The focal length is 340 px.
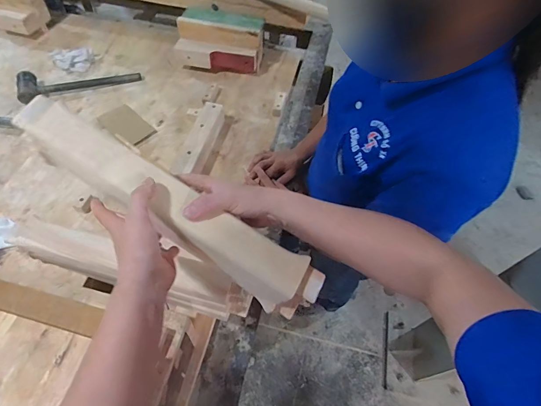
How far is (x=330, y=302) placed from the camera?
1198 mm

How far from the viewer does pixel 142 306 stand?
306mm

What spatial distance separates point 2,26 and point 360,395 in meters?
1.774

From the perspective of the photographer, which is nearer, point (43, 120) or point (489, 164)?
point (43, 120)

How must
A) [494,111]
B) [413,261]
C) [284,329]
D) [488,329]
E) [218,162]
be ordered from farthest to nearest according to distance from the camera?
[284,329] > [218,162] > [494,111] > [413,261] > [488,329]

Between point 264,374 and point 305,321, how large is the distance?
0.866ft

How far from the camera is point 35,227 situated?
1.767 feet

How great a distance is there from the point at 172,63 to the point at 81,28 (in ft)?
1.292

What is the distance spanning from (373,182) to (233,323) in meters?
0.378

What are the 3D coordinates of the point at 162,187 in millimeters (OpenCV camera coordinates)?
(-124, -18, 389)

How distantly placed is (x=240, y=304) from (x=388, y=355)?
3.451 ft

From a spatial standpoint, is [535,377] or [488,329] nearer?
[535,377]

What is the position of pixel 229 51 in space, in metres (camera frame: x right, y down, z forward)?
(-0.120, -0.442, 0.992)

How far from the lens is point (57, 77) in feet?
3.310

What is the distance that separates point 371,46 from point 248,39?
48.2cm

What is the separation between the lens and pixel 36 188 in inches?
30.96

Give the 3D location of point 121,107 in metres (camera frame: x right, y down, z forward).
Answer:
(-0.410, -0.262, 0.927)

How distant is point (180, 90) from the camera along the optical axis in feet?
3.218

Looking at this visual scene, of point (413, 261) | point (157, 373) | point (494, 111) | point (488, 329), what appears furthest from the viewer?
point (157, 373)

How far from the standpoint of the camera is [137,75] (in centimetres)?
100.4

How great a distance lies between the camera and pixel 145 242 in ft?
1.086

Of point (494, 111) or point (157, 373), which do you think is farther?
point (157, 373)

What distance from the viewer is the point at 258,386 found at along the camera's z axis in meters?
1.256
